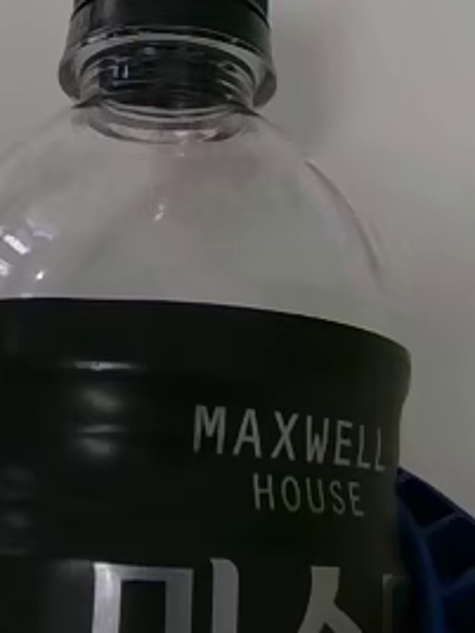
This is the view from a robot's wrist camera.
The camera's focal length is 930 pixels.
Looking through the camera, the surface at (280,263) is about 0.108 meters away.
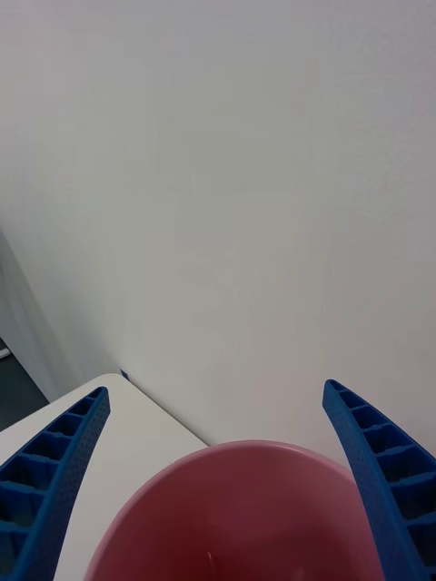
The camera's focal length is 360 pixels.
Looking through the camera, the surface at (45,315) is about 1.030 meters away.
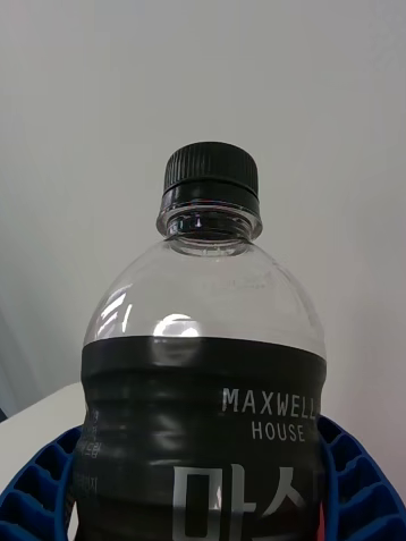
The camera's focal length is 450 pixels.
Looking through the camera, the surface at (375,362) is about 0.290 meters away.
